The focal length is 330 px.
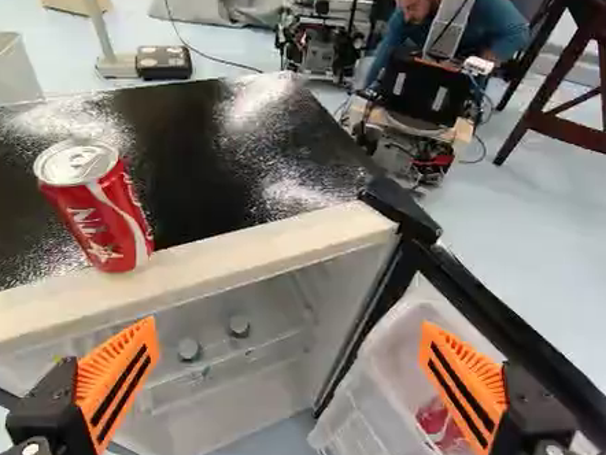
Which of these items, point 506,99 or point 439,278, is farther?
point 506,99

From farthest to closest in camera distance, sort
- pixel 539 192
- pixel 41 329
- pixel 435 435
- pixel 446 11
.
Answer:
pixel 539 192 → pixel 446 11 → pixel 435 435 → pixel 41 329

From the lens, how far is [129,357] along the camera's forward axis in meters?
0.139

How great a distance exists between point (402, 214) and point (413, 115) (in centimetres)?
113.6

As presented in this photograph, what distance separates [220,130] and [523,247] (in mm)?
1534

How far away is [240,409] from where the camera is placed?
78.3 centimetres

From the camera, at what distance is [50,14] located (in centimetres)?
292.4

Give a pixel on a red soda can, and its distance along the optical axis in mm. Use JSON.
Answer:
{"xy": [98, 208], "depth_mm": 252}

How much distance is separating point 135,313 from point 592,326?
1.617m

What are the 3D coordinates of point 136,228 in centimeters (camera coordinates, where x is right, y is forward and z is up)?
(-14.7, 28.5, -0.1)

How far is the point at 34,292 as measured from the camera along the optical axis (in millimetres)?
277

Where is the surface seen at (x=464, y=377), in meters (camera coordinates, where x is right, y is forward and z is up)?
(0.068, 0.134, -0.063)

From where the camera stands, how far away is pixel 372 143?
1.653m

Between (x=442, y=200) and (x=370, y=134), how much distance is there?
0.483 meters

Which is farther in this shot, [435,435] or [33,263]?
[435,435]

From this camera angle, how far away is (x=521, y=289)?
1338mm

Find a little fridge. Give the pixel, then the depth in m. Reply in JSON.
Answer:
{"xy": [170, 261], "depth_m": 0.311}

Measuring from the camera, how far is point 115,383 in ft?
0.415

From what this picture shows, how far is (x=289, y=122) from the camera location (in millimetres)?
495
